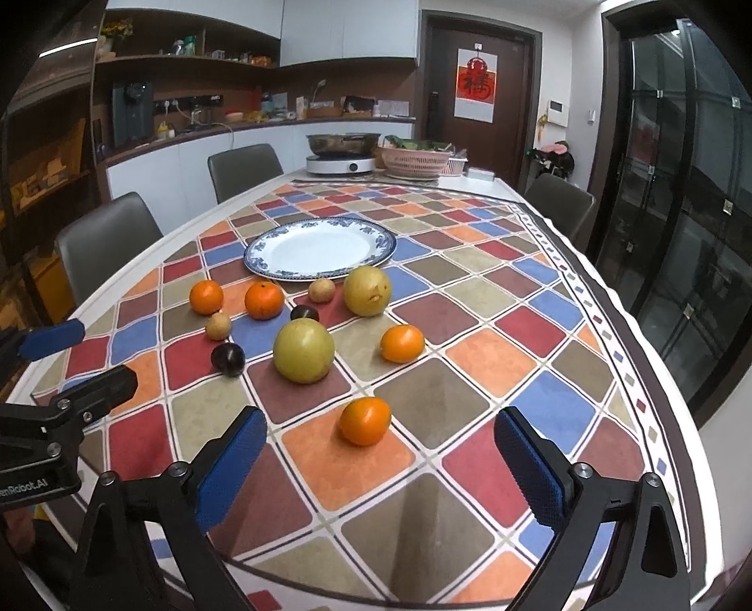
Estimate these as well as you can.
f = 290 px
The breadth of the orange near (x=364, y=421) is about 29 millimetres.
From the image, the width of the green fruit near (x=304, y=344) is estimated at 46 millimetres.
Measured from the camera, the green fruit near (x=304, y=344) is 201 millimetres away.
